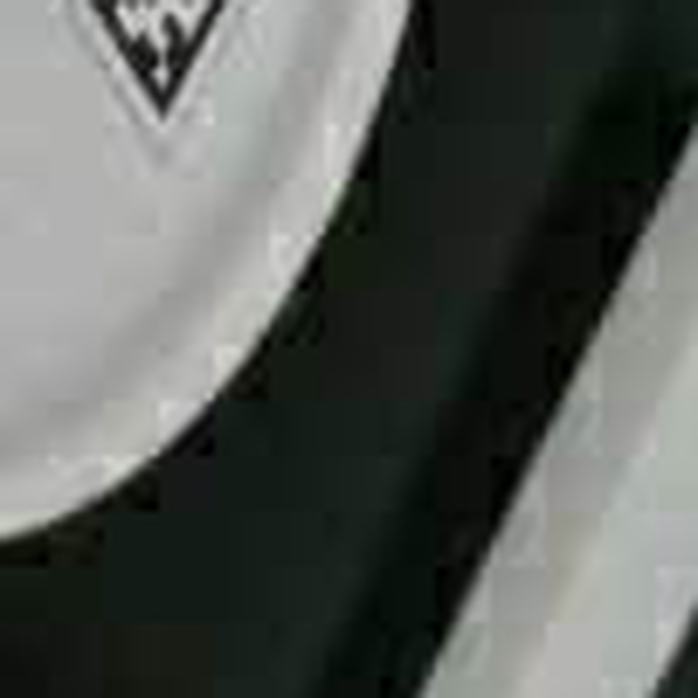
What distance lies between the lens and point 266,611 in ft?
0.76

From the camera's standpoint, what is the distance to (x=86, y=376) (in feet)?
0.70

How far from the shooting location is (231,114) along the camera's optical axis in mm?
208

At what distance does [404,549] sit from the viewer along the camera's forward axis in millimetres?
232

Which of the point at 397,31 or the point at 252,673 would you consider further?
the point at 252,673

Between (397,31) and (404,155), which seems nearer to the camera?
(397,31)

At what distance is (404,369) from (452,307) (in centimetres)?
1.2

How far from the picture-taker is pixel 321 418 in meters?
0.23

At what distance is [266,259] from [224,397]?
0.03 metres

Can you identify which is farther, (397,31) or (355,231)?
(355,231)

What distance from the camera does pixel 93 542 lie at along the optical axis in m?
0.22

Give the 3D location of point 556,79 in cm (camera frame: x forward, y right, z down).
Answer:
(22.0, 4.1, -3.0)

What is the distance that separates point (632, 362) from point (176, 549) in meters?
0.09

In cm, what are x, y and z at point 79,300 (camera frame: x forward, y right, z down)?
(21.1, -5.3, -0.5)

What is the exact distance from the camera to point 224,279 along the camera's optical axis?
0.21m

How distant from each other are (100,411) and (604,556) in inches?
3.79

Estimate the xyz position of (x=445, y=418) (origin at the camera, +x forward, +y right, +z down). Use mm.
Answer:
(229, 20, 8)

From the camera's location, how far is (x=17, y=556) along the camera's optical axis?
221mm

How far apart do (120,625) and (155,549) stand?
0.039ft

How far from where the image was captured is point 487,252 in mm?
224
